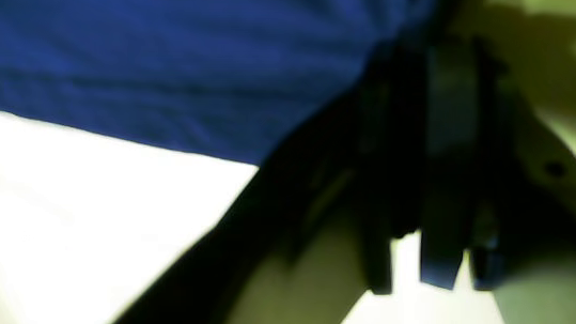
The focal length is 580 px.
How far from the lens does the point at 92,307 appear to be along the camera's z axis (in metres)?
0.372

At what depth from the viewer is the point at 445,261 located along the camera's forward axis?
98mm

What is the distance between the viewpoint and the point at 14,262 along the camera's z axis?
428 mm

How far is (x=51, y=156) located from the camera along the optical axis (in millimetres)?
280

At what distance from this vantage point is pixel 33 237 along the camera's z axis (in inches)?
14.58

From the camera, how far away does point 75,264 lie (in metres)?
0.350

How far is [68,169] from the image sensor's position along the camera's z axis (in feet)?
0.907

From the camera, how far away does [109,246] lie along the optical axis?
30.0 cm

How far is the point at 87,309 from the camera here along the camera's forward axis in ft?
1.258
